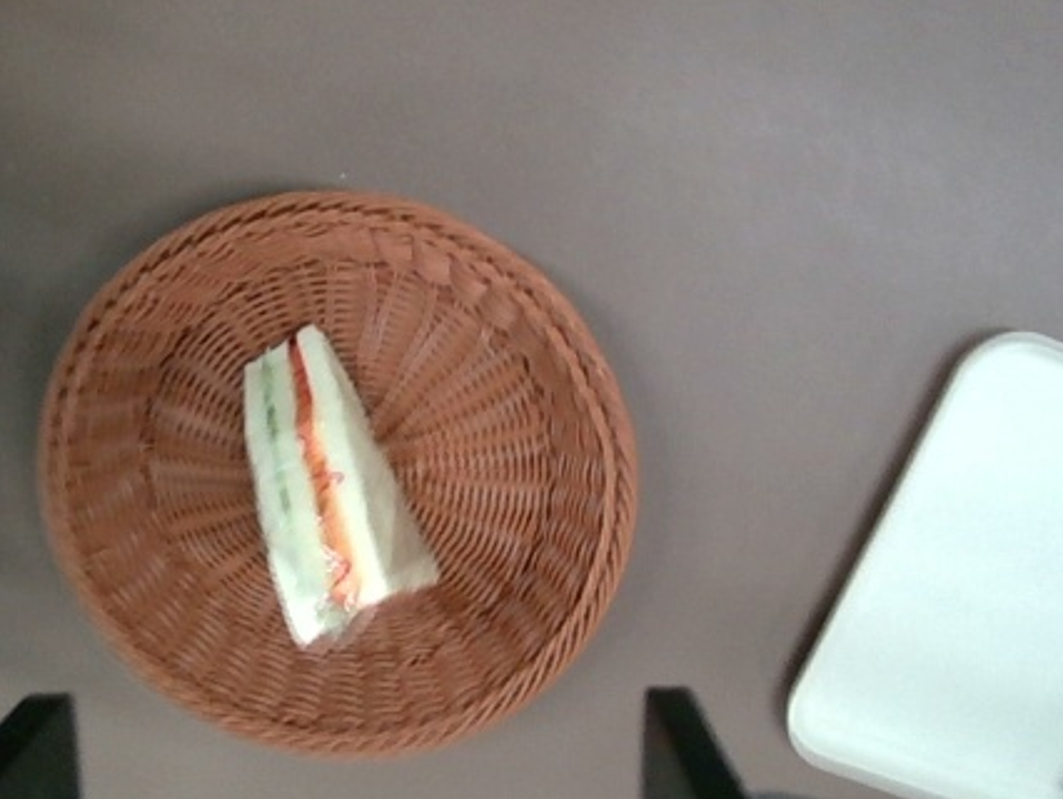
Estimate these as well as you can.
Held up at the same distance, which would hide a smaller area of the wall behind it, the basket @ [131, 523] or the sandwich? The sandwich
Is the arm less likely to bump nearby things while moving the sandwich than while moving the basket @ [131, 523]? Yes
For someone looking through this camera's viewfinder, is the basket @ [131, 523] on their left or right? Left
